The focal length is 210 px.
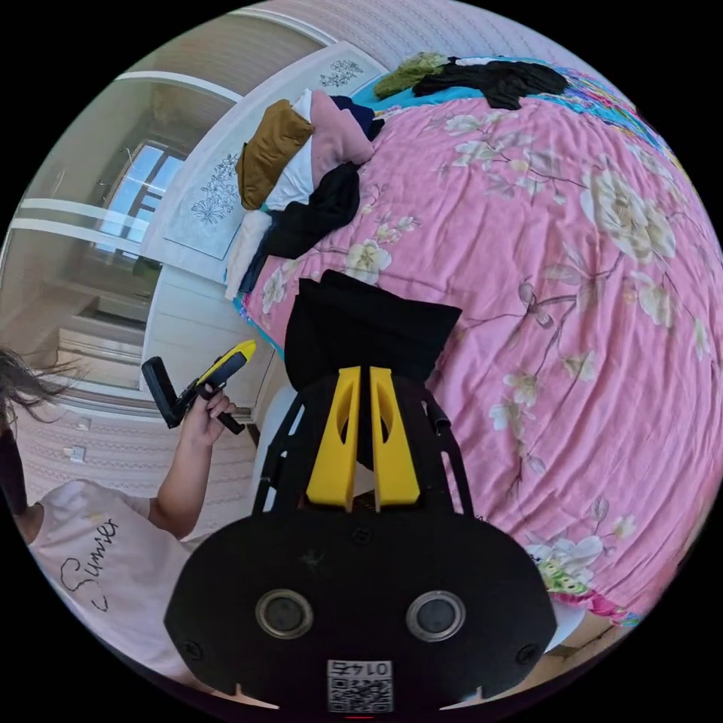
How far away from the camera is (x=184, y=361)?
3.512 feet

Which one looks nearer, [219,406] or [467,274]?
[467,274]

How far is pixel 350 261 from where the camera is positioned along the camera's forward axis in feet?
1.08

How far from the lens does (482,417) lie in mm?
184

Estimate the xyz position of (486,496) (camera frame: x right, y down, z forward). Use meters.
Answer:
(0.128, 0.131, 0.169)

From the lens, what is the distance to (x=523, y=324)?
17.2 cm

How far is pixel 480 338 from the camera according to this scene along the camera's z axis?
196mm

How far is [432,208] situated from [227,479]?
155.5cm

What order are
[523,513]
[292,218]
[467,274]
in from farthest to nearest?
[292,218], [467,274], [523,513]

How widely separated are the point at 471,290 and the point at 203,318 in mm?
1388

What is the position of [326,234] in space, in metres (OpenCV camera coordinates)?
(-0.075, -0.279, 0.383)

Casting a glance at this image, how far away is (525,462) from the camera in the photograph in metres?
0.15

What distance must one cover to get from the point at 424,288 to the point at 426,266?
33mm

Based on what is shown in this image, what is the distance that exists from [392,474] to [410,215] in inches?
13.76

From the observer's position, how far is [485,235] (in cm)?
20.5

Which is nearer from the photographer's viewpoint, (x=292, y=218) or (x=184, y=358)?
(x=292, y=218)

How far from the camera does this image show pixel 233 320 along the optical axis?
118.6cm

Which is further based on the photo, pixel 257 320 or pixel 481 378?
pixel 257 320

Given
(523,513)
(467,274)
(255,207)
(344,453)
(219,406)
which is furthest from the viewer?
(255,207)

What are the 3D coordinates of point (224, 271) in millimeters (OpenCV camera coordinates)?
(-697, -489, 856)

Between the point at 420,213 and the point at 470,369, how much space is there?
246mm

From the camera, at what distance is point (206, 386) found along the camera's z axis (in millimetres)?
286

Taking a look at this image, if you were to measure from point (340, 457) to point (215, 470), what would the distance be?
149.2cm
